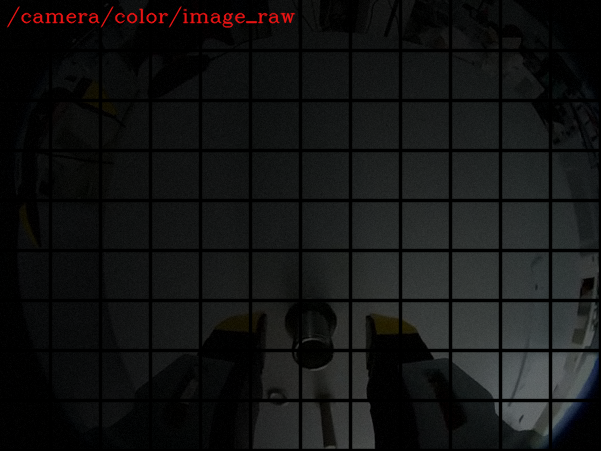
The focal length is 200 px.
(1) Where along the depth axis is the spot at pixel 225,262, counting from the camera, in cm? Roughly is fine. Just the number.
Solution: 15
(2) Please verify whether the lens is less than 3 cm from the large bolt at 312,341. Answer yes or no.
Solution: No
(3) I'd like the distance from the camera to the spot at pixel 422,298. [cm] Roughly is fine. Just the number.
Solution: 14
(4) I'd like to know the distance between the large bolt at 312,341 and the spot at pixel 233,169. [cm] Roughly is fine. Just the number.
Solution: 15
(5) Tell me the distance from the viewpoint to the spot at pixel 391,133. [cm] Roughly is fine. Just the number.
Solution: 17
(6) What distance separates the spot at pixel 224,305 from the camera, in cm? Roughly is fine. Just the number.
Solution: 14
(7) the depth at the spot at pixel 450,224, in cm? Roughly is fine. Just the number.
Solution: 15
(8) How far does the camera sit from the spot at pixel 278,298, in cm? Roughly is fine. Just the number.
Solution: 14
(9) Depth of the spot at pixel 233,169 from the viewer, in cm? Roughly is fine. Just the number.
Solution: 16
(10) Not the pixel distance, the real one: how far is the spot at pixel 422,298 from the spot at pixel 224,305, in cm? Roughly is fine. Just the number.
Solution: 16
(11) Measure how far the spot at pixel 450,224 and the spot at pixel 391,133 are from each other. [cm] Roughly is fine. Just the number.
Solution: 11
